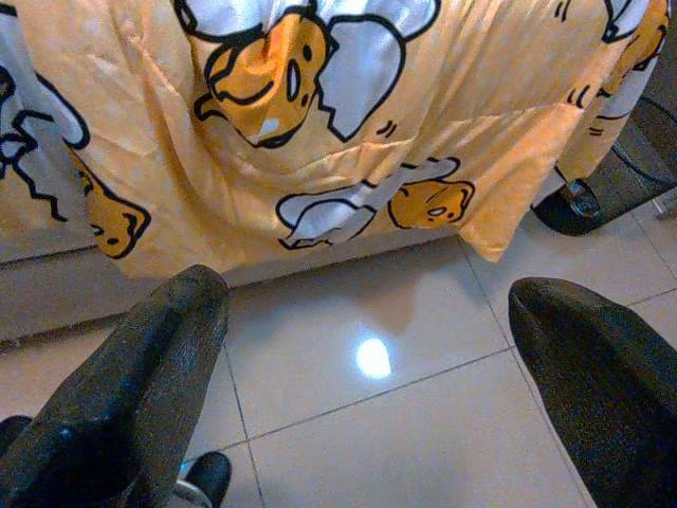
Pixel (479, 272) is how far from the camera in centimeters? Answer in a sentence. As far as I can tell, pixel (479, 272) is 91.6 centimetres from the camera.
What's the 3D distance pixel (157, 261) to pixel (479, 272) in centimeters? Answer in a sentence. From pixel (157, 261) to pixel (479, 272) it is 69.2 centimetres.
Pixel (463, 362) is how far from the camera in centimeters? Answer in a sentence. As far as I can tell, pixel (463, 362) is 82.9 centimetres from the camera.
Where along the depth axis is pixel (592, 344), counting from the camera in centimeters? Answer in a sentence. The distance from the camera to pixel (592, 344) comes out to 7.2 centimetres.
